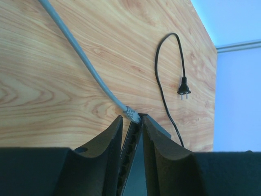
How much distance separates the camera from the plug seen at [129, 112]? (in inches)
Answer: 8.4 inches.
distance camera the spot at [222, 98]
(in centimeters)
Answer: 77.5 centimeters.
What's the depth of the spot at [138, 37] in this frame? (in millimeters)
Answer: 253 millimeters.
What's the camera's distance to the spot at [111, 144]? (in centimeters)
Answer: 8.3 centimeters.
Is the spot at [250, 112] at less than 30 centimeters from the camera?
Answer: No.
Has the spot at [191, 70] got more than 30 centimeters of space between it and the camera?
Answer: Yes.
